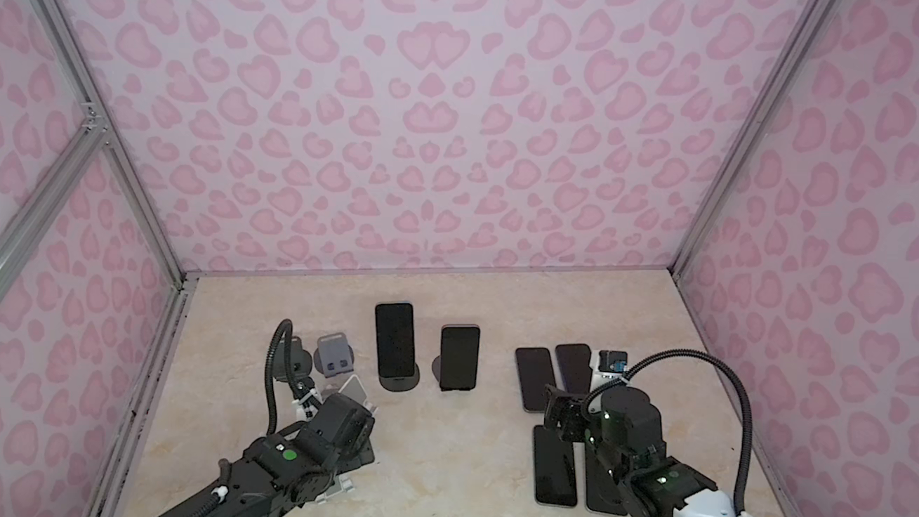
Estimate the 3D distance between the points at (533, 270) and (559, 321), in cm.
16.3
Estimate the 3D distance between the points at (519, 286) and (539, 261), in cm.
9.8
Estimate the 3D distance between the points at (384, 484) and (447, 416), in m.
0.177
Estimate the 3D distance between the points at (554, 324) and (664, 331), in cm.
23.4
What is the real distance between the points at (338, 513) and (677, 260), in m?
0.958
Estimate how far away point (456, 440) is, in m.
0.967
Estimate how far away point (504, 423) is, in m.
0.990
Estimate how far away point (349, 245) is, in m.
1.205
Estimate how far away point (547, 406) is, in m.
0.821
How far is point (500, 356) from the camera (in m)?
1.080
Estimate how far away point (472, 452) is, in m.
0.953
